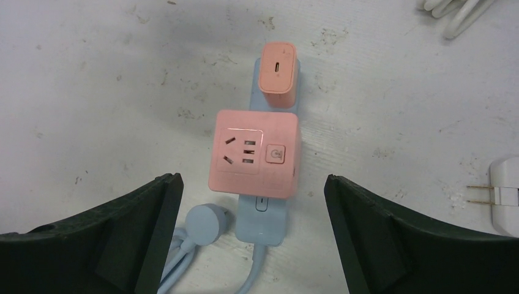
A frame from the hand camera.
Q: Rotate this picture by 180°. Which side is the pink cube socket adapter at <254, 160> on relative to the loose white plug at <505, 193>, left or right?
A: right
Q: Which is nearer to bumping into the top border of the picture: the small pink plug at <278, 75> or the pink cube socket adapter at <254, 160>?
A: the small pink plug
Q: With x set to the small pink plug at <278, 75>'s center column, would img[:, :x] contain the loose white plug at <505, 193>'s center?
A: no
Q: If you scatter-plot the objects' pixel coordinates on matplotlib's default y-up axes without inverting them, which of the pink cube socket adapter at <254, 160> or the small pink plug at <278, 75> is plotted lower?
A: the small pink plug
